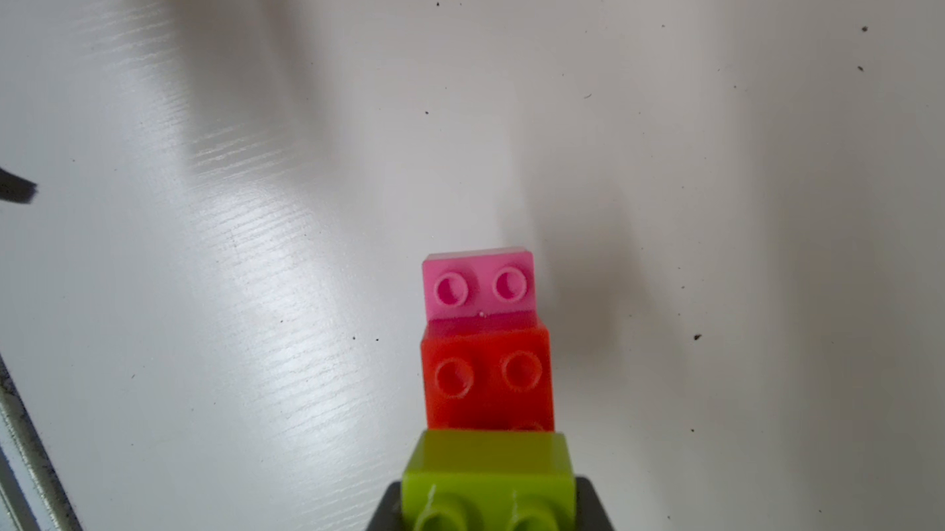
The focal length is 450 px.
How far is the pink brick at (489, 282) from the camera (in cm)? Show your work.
Real size ≈ 2.8 cm
Edge pixels: (424, 288), (533, 279)
Size in the image = sqrt((533 - 424)^2 + (288 - 279)^2) = 109 px
Depth = focal length * real size / size in the image = 450 * 2.8 / 109 = 11.6 cm
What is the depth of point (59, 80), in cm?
20.2
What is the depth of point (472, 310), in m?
0.112
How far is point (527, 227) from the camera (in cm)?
22.1
